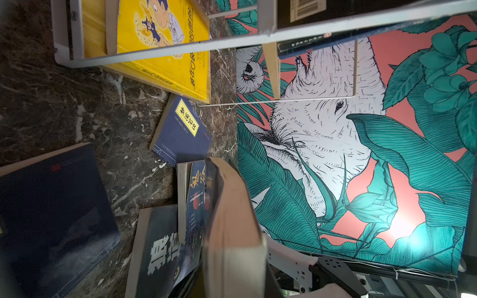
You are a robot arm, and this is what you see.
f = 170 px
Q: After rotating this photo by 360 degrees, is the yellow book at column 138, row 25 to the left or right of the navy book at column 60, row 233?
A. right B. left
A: A.
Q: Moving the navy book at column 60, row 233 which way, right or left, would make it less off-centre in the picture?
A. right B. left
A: A.
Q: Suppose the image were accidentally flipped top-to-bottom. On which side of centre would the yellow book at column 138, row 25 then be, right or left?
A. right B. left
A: B.
